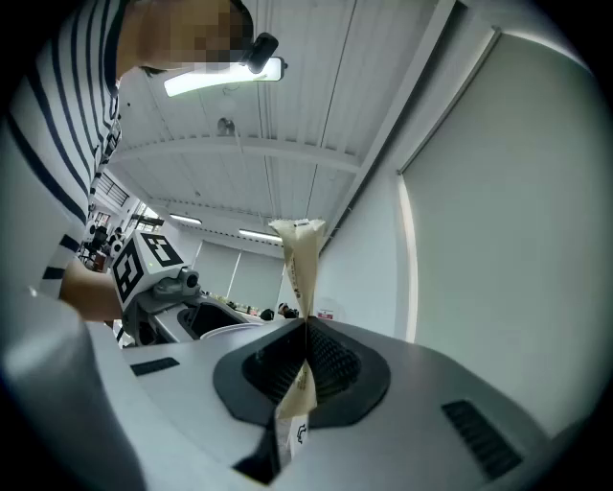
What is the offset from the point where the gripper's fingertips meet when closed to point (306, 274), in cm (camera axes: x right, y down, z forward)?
(0.5, -3.0, 0.1)

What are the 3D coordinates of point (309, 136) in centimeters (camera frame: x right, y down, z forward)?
(1.6, -119.9, 139.1)

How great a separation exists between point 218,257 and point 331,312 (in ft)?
13.788

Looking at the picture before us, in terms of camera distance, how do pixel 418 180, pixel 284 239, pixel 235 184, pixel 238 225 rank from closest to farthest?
1. pixel 284 239
2. pixel 418 180
3. pixel 235 184
4. pixel 238 225

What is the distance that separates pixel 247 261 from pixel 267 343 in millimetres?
4864

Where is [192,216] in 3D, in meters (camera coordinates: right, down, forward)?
(-3.216, -0.787, 3.343)

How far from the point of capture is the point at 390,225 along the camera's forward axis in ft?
3.516

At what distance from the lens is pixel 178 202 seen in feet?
10.026

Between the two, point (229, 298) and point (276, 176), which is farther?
point (229, 298)

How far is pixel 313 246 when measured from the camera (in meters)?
0.110

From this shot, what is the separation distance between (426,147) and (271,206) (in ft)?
8.051

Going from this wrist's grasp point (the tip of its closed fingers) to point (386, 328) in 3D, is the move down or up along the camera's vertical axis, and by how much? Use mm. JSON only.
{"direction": "down", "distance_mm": 501}

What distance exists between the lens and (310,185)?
2.093m

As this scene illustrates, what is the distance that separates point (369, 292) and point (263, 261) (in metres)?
3.926

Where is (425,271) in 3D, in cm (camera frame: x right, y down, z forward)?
(77.1, 17.9, 79.2)

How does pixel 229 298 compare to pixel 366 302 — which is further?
pixel 229 298

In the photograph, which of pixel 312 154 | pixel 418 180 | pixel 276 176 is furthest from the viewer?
pixel 276 176

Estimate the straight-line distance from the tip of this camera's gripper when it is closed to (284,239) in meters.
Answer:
0.059

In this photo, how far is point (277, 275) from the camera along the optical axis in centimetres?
448.8

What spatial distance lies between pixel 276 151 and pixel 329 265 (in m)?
2.290

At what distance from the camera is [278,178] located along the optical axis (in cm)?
206.9

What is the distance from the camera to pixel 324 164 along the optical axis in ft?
4.950

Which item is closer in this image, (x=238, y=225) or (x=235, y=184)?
(x=235, y=184)

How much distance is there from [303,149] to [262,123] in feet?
1.766

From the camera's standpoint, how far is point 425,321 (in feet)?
2.212

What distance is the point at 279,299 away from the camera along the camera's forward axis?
4229 mm

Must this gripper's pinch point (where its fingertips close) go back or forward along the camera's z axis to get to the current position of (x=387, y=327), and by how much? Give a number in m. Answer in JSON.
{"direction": "forward", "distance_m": 0.705}
